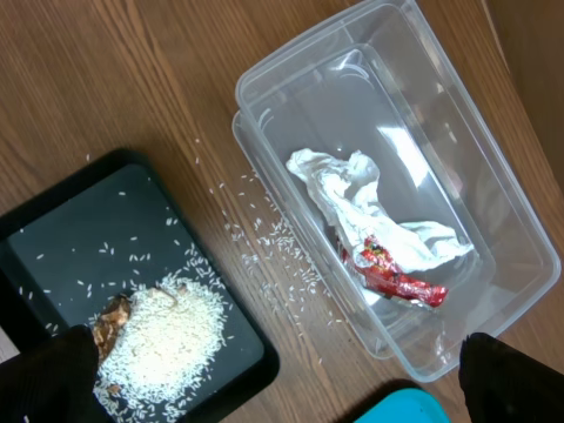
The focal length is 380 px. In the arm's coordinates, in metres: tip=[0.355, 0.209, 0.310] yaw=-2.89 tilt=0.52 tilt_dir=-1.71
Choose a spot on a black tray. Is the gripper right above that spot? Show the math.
Black tray: pixel (80, 216)
Where the gripper would land: (215, 249)
Offset right in the picture ~ -0.133 m
Offset up in the picture ~ 0.032 m
Picture right, in the arm's axes = (cos(yaw), sin(yaw)) = (cos(-2.89), sin(-2.89)) = (-0.969, -0.249)
Picture up, in the arm's axes = (-sin(yaw), cos(yaw)) = (0.249, -0.969)
Move = offset right * picture right + offset up * picture up = -0.133 * (-0.969, -0.249) + 0.032 * (0.249, -0.969) = (0.137, 0.002) m
Target = tip + move = (0.355, 0.209) + (0.137, 0.002) = (0.492, 0.211) m
Distance to move = sqrt(0.137**2 + 0.002**2) = 0.137 m
Lined up (within 0.02 m)? 0.137 >= 0.02, so no
